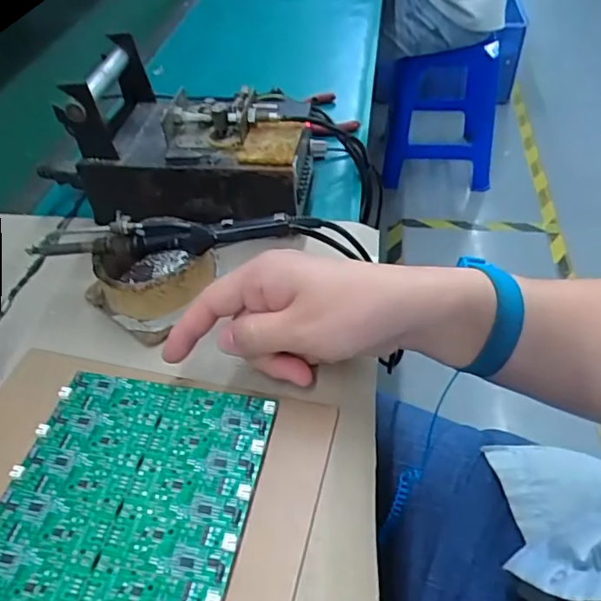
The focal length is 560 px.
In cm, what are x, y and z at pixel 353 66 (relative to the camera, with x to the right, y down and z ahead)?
(7.0, -31.2, 74.6)

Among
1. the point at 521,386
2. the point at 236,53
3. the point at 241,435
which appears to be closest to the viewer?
the point at 241,435

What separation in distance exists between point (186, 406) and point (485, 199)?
184.0 centimetres

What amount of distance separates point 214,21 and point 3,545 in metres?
0.865

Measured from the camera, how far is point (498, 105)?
2.220 m

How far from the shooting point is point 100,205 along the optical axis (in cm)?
47.6

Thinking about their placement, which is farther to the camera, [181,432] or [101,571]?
[181,432]

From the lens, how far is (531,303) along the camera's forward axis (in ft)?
1.148

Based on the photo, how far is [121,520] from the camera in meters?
0.299

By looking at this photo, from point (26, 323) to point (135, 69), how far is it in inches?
9.49

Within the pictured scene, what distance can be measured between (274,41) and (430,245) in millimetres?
897

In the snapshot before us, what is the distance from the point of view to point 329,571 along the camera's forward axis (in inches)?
11.36

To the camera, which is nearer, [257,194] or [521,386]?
[521,386]

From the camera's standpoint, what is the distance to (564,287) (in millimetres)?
359

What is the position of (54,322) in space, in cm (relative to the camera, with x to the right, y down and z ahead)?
(-18.7, 1.7, 42.4)

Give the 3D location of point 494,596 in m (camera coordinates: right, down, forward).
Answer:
(0.142, 0.216, 0.409)

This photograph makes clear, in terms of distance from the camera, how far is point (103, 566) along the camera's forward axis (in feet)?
0.925

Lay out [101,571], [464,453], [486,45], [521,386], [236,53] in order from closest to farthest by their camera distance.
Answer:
[101,571] < [521,386] < [464,453] < [236,53] < [486,45]

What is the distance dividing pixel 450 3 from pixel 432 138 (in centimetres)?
77.5

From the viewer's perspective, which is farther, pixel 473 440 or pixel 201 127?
pixel 473 440

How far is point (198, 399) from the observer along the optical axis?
35.1 centimetres

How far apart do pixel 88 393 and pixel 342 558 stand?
7.36 inches

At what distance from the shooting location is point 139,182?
457 mm
